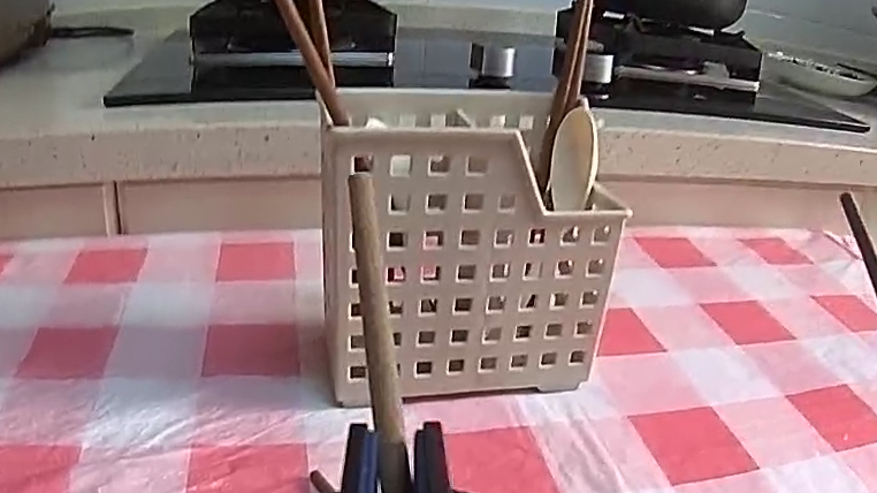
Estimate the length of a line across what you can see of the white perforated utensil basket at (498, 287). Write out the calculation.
Physical size ≈ 16.2 cm
Opposite edges: (475, 91), (475, 392)
Size in the image = 392 - 91 = 301 px
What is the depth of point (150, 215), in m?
0.535
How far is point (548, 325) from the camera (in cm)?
35.8
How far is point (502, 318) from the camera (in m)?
0.352
